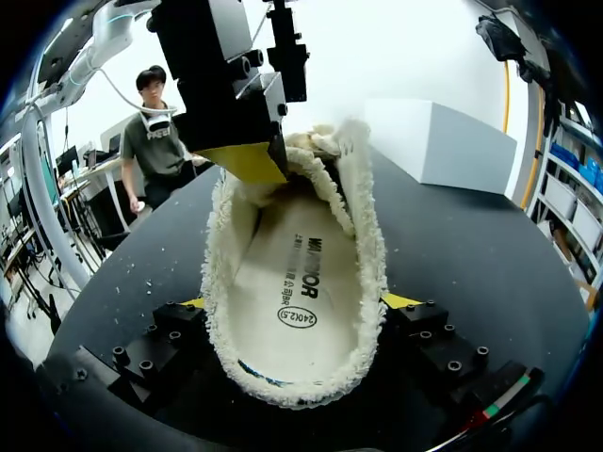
### The surface at 200,202 and the surface at 283,357: which is further from the camera?
1. the surface at 200,202
2. the surface at 283,357
1. the surface at 200,202

### What's the z-distance of the surface at 291,255 from the camera?
1. 7.1 cm
2. 11.8 cm
2. 11.8 cm

### Say the depth of the surface at 464,180.
1. 27.9 cm
2. 18.2 cm
1. 27.9 cm

### Guess how far the surface at 436,234 is from the lens.
1. 31.4 cm
2. 17.4 cm
2. 17.4 cm

